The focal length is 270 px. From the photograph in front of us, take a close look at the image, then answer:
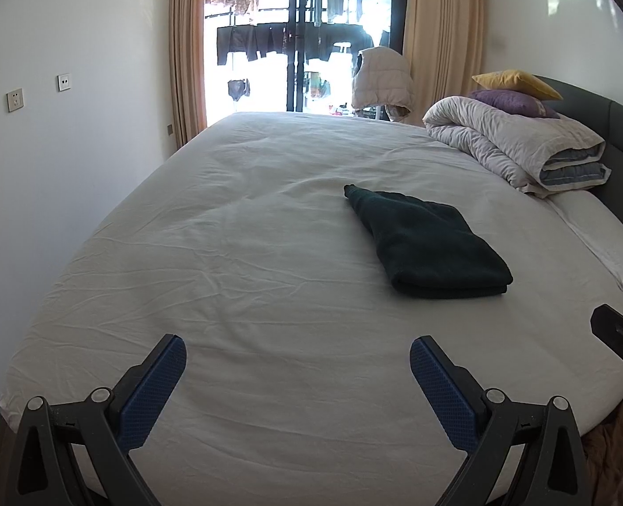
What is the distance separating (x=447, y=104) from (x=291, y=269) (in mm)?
1529

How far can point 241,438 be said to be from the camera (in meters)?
0.210

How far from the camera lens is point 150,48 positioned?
136.8 centimetres

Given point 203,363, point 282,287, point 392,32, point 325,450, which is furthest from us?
point 392,32

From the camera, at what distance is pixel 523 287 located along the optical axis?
40.5 cm

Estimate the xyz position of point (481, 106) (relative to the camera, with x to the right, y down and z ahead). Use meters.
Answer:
(0.890, -0.759, 1.073)

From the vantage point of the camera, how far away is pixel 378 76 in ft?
6.242

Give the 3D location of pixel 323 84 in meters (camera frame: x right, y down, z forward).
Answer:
(0.156, -1.959, 2.767)

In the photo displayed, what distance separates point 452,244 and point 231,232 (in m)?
0.409

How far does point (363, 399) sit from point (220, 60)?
3745 mm

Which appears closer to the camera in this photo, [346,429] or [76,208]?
[346,429]

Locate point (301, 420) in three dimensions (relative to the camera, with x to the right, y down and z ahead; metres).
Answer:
(-0.008, 0.162, 0.230)

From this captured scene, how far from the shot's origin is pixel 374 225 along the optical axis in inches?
19.52

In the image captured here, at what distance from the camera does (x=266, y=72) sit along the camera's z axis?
2869 millimetres

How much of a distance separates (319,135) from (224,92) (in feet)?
9.062

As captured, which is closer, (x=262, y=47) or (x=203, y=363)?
(x=203, y=363)

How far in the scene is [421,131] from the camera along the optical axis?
4.591ft

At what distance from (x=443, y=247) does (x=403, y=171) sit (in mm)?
407

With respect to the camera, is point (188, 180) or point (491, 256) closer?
point (491, 256)

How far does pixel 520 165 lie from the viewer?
0.931m

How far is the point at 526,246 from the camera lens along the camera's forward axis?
523 mm

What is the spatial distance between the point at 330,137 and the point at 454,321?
0.902 metres

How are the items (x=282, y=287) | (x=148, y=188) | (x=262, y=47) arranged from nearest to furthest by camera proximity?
(x=282, y=287) → (x=148, y=188) → (x=262, y=47)
